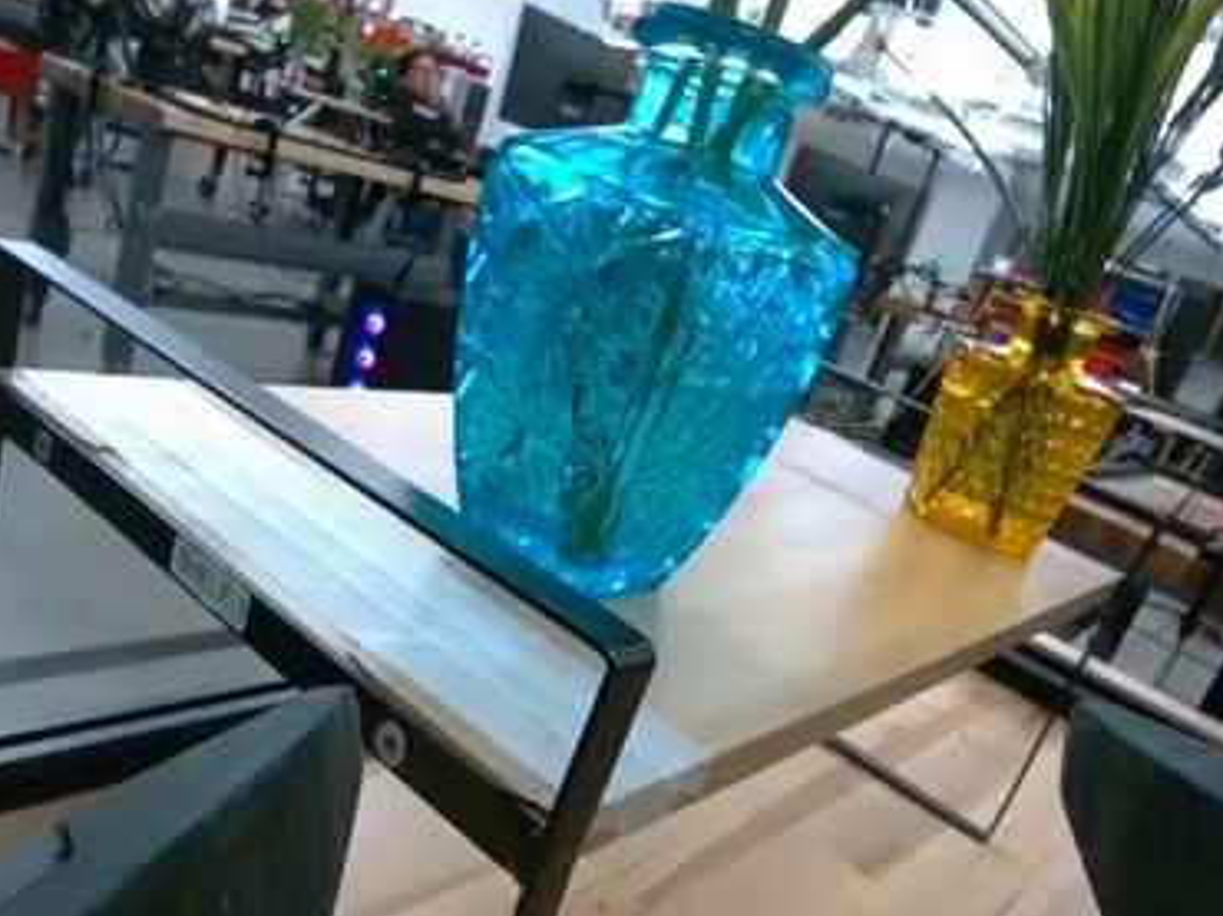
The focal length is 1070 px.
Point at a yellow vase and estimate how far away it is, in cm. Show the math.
Position in the image: (1026, 421)
Opposite edges: (939, 397), (1099, 450)
Apparent span = √((1099 − 939)² + (450 − 397)²) = 169 px
Real span ≈ 6.6 cm
Depth = focal length × real span / apparent span = 1070 × 6.6 / 169 = 41.8 cm
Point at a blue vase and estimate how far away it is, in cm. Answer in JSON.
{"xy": [659, 279], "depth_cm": 21.9}
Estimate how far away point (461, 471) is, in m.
0.258
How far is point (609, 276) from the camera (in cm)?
22.1
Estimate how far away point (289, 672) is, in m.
0.197
